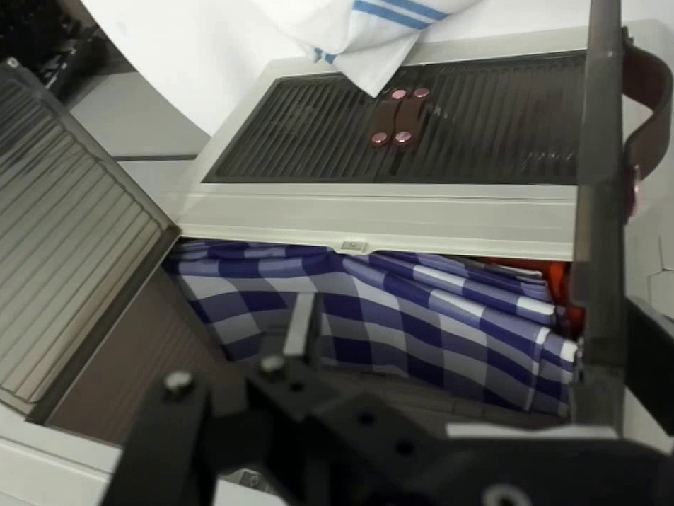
Q1. The folded cloth near x=363, y=311 vs the surface at x=672, y=362: is the first one nearer the camera?
A1. No.

Q2. What is the depth value of the surface at x=84, y=391?
A2. 43.7 cm.

Q3. dist the surface at x=672, y=362 to the folded cloth near x=363, y=311?
A3. 36.2 cm.

Q4. What's the camera's distance to the surface at x=80, y=357?
A4. 42.0 cm.

Q5. I'm trying to tell which is farther from the camera, the surface at x=329, y=156 or the surface at x=552, y=232.
A5. The surface at x=329, y=156.

Q6. Can you estimate how far the surface at x=273, y=195 is from the surface at x=552, y=232?
A6. 25.9 cm.

Q7. Now find how far the surface at x=329, y=156 is from the surface at x=80, y=357.
A7. 28.2 cm.

